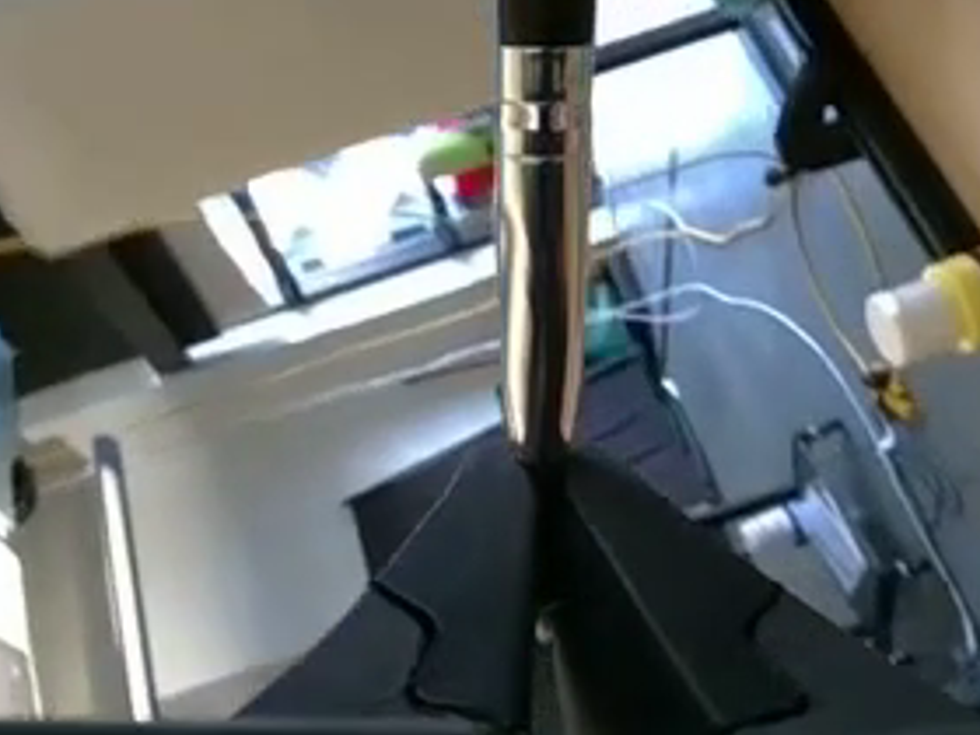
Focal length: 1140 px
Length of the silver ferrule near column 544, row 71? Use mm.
I'd guess 35 mm.
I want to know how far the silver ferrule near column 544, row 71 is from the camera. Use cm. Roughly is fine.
About 9 cm from the camera.
